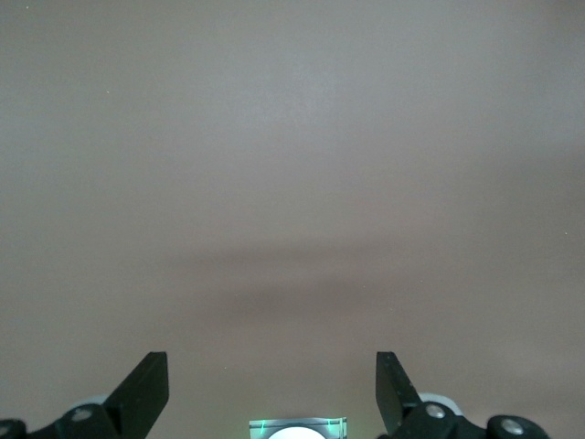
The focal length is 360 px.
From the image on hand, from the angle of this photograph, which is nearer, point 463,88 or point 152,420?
point 152,420

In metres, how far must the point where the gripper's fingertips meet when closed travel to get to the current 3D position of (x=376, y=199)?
0.502

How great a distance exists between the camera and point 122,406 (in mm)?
114

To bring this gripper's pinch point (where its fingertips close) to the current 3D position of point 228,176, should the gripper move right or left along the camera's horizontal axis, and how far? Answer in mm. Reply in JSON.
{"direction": "left", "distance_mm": 107}

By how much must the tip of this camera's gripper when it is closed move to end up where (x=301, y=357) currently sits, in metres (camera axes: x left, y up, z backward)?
(-0.022, -0.195, -0.518)

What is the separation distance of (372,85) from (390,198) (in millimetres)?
195

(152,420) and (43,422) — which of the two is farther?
(43,422)

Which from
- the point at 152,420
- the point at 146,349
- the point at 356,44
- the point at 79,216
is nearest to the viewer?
the point at 152,420

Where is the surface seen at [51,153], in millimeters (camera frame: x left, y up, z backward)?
(421, 122, -606)

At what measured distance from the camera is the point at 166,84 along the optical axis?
0.590 metres

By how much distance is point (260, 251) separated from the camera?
2.110 ft

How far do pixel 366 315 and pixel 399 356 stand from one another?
11.1 centimetres

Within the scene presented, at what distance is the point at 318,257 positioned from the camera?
64.7cm

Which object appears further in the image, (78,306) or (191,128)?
(78,306)

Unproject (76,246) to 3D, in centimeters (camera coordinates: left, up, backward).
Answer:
(39.6, -4.1, -63.6)

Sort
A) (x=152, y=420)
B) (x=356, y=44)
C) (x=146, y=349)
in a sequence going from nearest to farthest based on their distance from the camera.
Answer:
(x=152, y=420)
(x=356, y=44)
(x=146, y=349)

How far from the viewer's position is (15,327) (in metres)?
0.662

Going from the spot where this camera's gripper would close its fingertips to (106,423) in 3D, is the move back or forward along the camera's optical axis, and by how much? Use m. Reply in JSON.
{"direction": "back", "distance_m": 0.064}

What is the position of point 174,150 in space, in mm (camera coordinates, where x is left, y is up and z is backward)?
(209, 126, -609)

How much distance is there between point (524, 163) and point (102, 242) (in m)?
0.767

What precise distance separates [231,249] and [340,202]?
0.698ft

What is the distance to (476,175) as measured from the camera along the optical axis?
626 mm

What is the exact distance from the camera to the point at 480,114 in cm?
60.7

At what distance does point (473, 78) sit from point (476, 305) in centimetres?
41.0

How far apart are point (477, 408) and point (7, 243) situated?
3.123ft

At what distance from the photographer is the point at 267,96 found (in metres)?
0.596

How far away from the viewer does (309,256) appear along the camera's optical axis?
2.121 ft
